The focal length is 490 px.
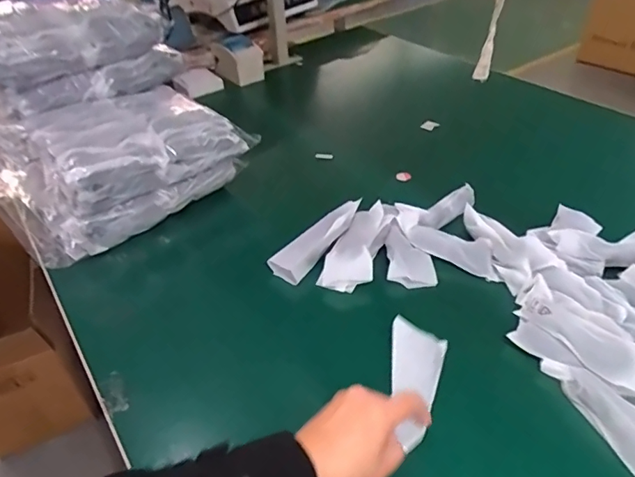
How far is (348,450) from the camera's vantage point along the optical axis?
14.70 inches

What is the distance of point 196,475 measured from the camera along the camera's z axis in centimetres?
33.5

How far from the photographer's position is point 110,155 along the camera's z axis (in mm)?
637

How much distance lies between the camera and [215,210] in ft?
2.574

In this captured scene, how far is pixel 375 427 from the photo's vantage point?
38.7cm

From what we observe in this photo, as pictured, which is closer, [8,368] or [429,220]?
[429,220]

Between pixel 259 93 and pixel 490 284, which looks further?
pixel 259 93

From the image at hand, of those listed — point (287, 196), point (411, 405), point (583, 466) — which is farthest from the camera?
point (287, 196)

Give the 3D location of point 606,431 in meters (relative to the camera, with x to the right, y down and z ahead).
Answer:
(0.260, 0.173, 0.441)

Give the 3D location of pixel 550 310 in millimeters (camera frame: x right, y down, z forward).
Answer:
(248, 77, 521)

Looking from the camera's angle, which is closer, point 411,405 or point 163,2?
point 411,405

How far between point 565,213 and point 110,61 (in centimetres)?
70.8

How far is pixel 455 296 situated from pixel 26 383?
1.101 meters

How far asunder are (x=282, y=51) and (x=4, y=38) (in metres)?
0.617

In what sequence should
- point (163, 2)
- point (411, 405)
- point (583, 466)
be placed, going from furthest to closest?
1. point (163, 2)
2. point (583, 466)
3. point (411, 405)

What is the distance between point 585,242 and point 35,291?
3.403 ft

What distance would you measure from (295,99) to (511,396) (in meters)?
0.899

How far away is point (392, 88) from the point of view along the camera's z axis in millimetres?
1329

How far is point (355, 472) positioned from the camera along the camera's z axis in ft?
1.215

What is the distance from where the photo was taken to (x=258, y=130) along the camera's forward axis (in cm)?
122.5

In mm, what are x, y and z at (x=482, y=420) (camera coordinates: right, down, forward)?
(205, 225, 608)

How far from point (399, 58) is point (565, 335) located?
0.981 metres

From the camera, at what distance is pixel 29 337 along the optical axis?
1.098 meters
